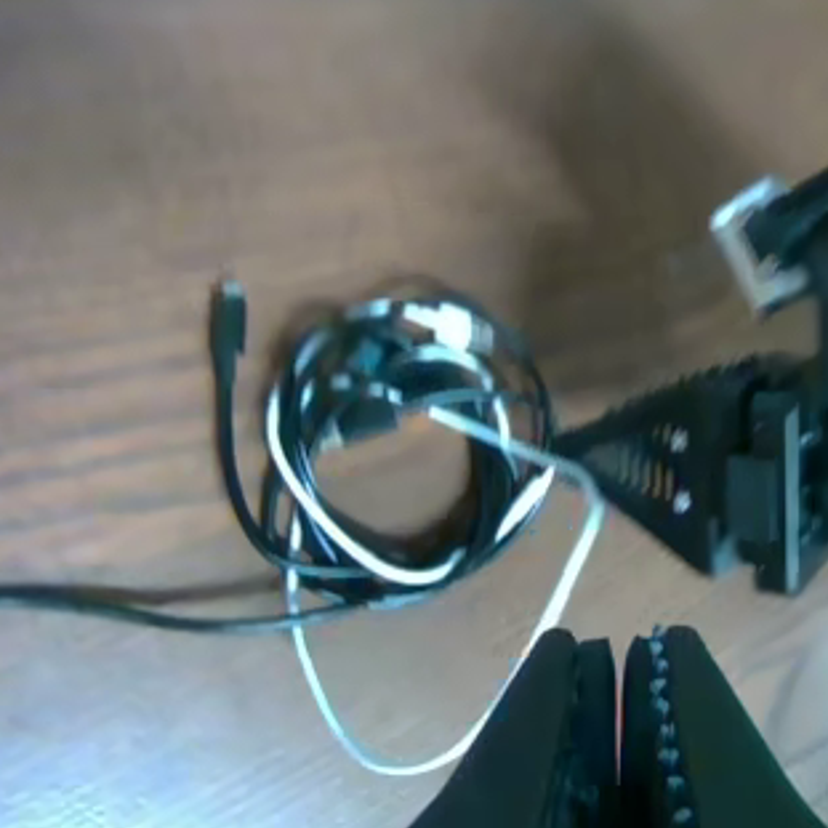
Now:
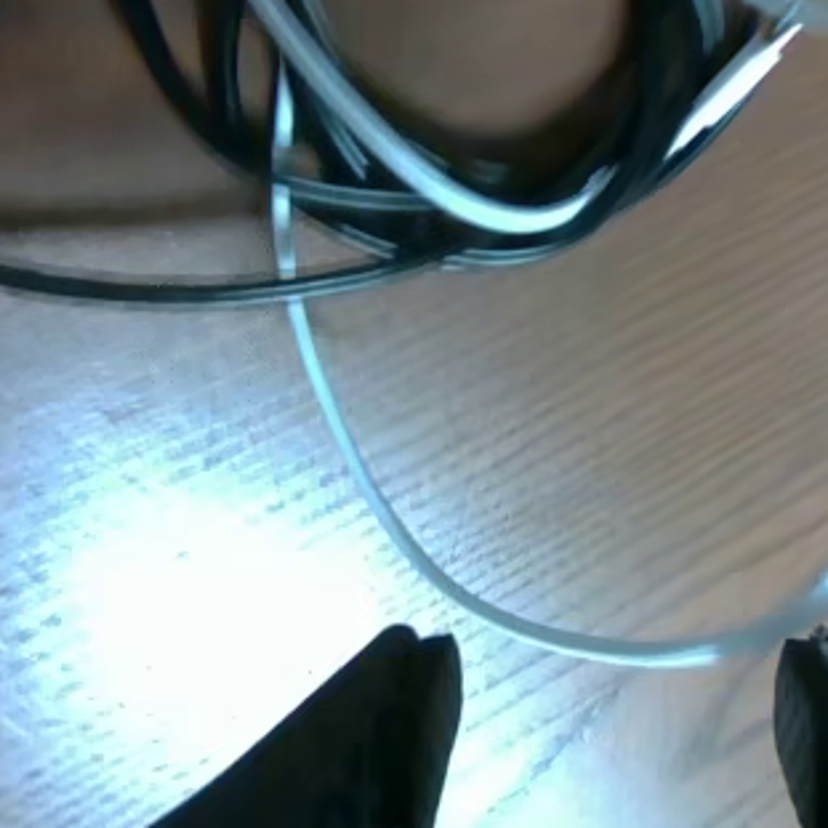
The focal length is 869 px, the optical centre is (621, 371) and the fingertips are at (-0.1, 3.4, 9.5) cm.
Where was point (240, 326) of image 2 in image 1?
[267, 647]
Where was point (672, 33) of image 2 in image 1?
[495, 478]
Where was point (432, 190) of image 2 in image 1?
[367, 562]
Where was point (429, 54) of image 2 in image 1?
[367, 499]
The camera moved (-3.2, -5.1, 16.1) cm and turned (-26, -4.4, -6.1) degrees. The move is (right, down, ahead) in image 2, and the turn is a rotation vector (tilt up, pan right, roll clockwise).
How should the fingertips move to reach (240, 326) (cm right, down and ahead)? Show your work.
In image 1: (267, 647)
Lens distortion: small
Without the rotation = (267, 647) rotated by (26, 4.4, 6.1) degrees = (347, 208)
Shift in y = 208 − 326 = -118 px
Pixels from centre = 208 − 371 = -163 px
Depth = (focal length × move down − pixels from centre × move ahead) / shift = (869 × (-5.1) − (-163) × 16.1) / (-118) = (-4431.9 − (-2624.3)) / (-118) = -1807.6 / (-118) = 15.3 cm
Right of the camera = (x − centre x) × depth / focal length = (240 − 621) × 15.3 / 869 = -6.7 cm
Down from the camera = (y − centre y) × depth / focal length = (326 − 371) × 15.3 / 869 = -0.8 cm
From the fingertips = (right, down, depth) − fingertips = (-6.7, -0.8, 15.3) − (-0.1, 3.4, 9.5) = (-6.6, -4.2, 5.8) cm
Between the fingers? no
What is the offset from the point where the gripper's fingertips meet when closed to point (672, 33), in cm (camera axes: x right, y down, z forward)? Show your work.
In image 1: (495, 478)
Lens distortion: small
Without the rotation = (495, 478) rotated by (26, 4.4, 6.1) degrees = (570, 62)
Shift in x = 570 − 672 = -102 px
Pixels from centre = 570 − 621 = -51 px
Depth = (focal length × move right − pixels from centre × move ahead) / shift = (869 × (-3.2) − (-51) × 16.1) / (-102) = (-2780.8 − (-821.1)) / (-102) = -1959.7 / (-102) = 19.2 cm
Right of the camera = (x − centre x) × depth / focal length = (672 − 621) × 19.2 / 869 = 1.1 cm
Down from the camera = (y − centre y) × depth / focal length = (33 − 371) × 19.2 / 869 = -7.5 cm
From the fingertips = (right, down, depth) − fingertips = (1.1, -7.5, 19.2) − (-0.1, 3.4, 9.5) = (1.2, -10.9, 9.7) cm
Between the fingers? no
